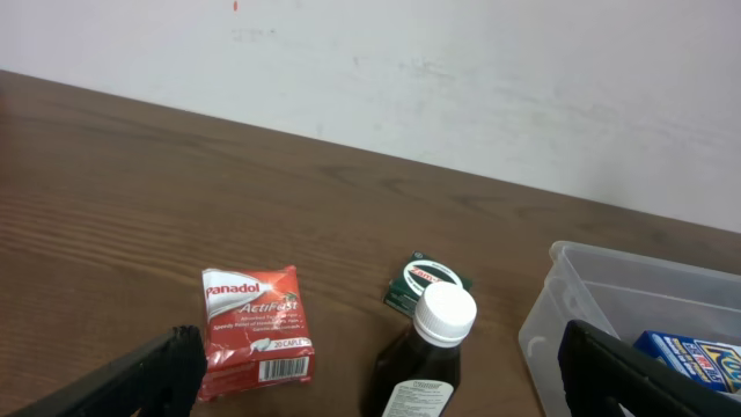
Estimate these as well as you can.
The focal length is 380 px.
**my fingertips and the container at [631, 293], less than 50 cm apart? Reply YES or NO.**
YES.

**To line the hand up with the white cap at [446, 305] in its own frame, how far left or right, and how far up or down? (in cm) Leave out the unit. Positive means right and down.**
3.8, 5.8

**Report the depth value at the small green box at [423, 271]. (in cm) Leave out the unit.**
34.8

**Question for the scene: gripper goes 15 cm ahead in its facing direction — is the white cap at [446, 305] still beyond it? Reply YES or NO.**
NO.

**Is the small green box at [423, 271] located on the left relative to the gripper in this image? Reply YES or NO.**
NO.

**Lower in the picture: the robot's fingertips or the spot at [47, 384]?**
The spot at [47, 384].

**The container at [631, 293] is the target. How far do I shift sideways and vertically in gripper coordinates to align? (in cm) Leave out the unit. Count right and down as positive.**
21.7, 12.9

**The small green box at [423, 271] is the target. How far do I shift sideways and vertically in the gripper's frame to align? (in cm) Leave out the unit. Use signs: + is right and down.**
4.6, 13.3

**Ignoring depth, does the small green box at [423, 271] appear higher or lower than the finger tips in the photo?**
Higher.

